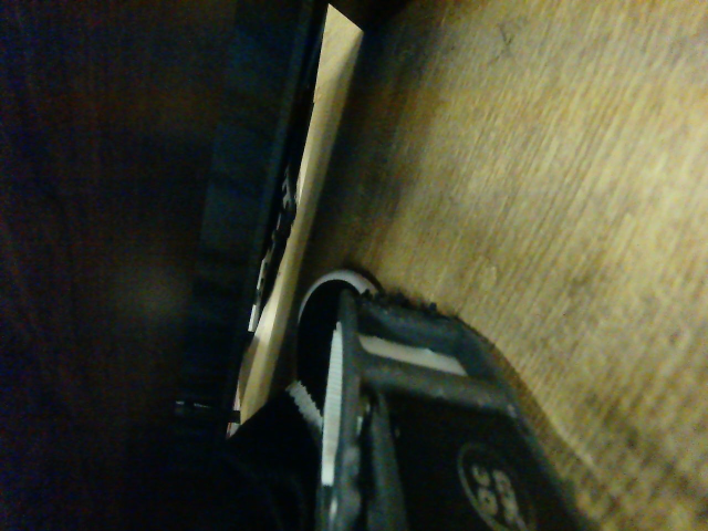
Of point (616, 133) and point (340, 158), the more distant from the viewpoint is point (340, 158).
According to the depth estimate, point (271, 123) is 0.441 m from the camera.
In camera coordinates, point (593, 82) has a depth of 0.063 m.
